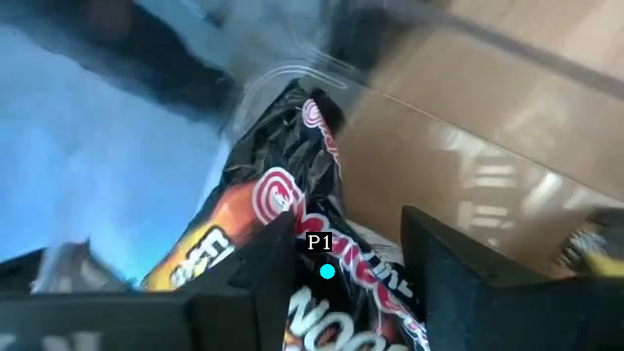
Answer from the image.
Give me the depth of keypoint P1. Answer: about 9.1 cm
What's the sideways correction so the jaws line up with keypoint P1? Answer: left: 0.6 cm
